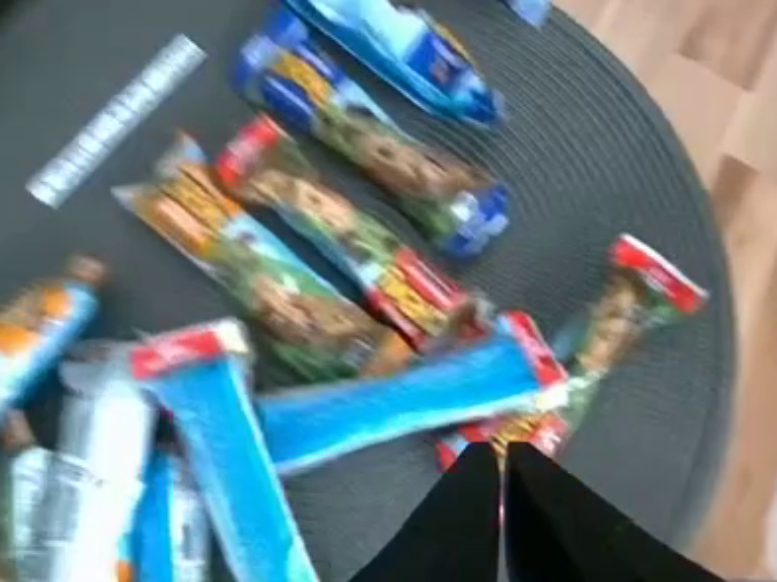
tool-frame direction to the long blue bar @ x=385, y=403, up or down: down
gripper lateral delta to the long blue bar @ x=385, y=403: left 0.029 m
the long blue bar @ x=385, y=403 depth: 0.244 m
